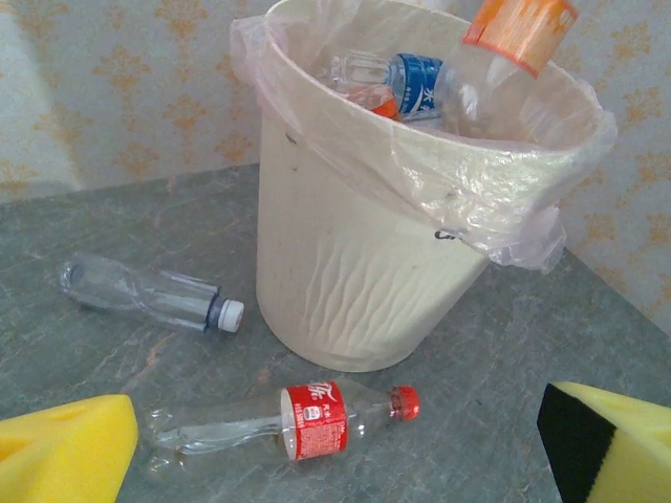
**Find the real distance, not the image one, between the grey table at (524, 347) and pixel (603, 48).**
Roughly 47.7cm.

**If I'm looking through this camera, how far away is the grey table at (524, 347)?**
Roughly 52.5cm.

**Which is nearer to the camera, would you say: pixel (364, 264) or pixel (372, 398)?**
Pixel (364, 264).

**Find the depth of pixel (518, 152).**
Roughly 23.1cm.

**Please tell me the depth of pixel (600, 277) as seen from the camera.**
Roughly 65.8cm.

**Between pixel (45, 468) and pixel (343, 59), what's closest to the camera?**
Pixel (45, 468).

